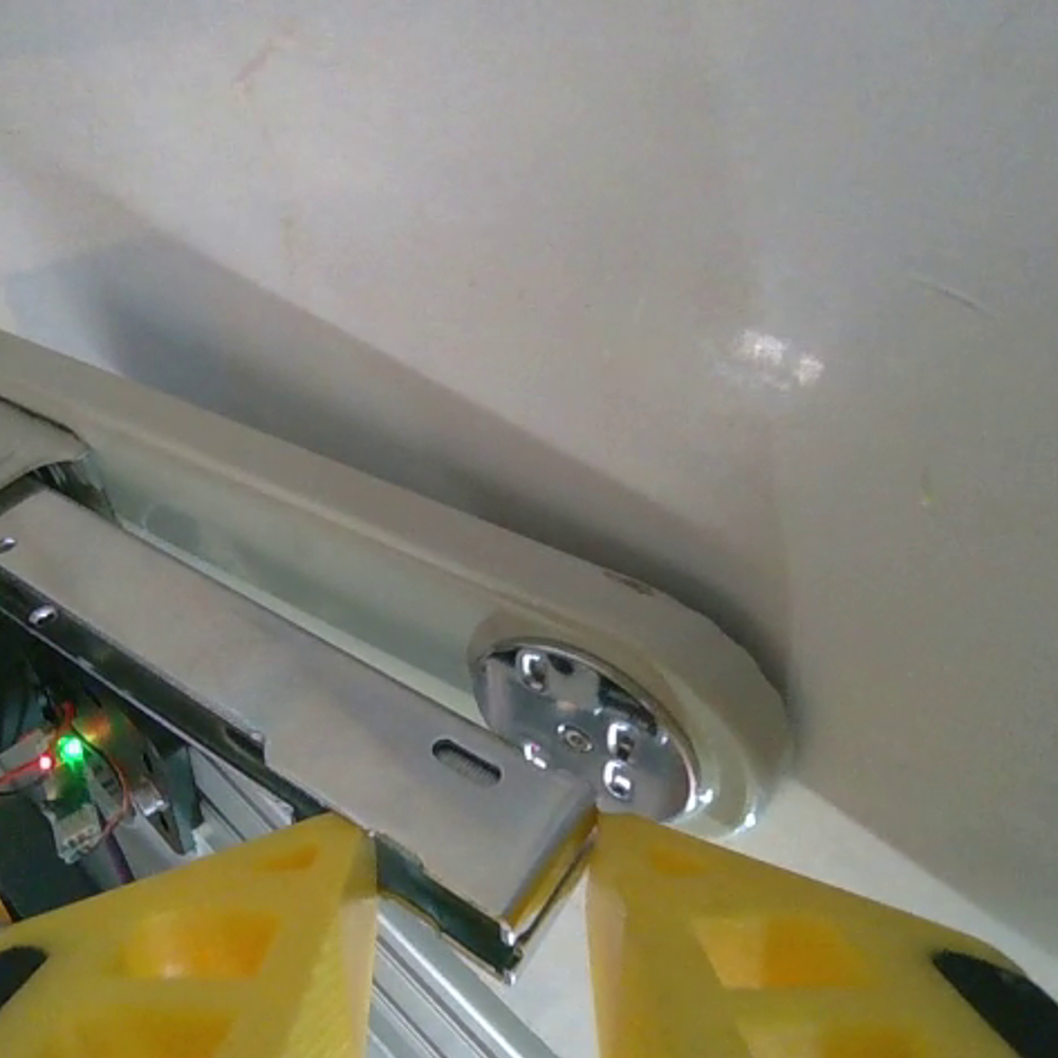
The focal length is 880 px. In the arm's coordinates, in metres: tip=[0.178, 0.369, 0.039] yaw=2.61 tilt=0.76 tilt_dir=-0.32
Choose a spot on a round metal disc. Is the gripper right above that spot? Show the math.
Round metal disc: pixel (579, 729)
Spot straight below the gripper: (485, 852)
Error right in the image ≈ -0.003 m
Error up in the image ≈ 0.001 m
Image right, in the arm's axes = (cos(yaw), sin(yaw)) = (cos(2.61), sin(2.61)) = (-0.862, 0.507)
Image up, in the arm's axes = (-sin(yaw), cos(yaw)) = (-0.507, -0.862)
Move = error right × image right + error up × image up = -0.003 × (-0.862, 0.507) + 0.001 × (-0.507, -0.862) = (0.002, -0.002) m
Target = tip + move = (0.178, 0.369) + (0.002, -0.002) = (0.180, 0.367) m
Distance to move = √(0.002² + (-0.002)²) = 0.003 m
Lined up (within 0.02 m)? 0.003 < 0.02, so yes
